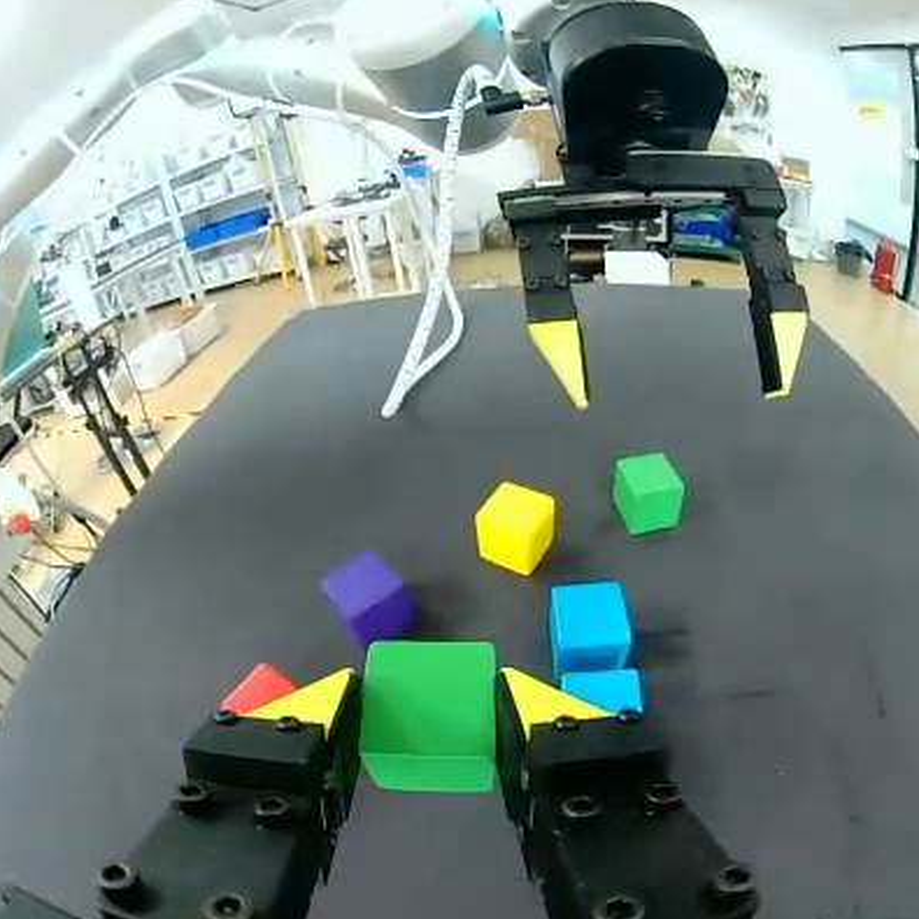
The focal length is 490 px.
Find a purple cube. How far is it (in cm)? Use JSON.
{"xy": [366, 589], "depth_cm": 21.5}
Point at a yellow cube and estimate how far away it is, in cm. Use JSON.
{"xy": [515, 519], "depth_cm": 23.6}
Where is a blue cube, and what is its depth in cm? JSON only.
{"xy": [587, 620], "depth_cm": 18.8}
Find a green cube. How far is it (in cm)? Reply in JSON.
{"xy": [645, 489], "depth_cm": 24.0}
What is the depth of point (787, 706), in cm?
16.3
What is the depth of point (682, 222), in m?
3.034
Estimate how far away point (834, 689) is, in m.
0.160
